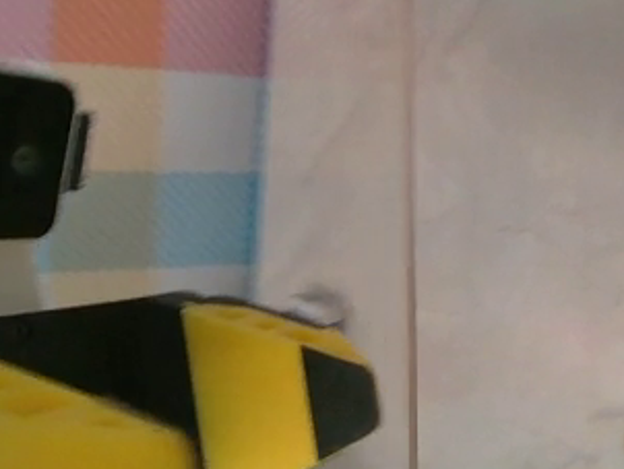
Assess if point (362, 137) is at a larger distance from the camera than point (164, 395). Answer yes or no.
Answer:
yes
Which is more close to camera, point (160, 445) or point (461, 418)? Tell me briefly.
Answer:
It's point (160, 445).
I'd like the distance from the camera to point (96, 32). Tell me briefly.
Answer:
Somewhere near 678 millimeters.
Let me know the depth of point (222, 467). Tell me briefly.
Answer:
About 219 millimeters from the camera.
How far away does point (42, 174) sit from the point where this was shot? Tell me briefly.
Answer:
The depth is 212 millimeters.
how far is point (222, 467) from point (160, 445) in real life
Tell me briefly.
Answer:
About 88 millimeters, straight-line.
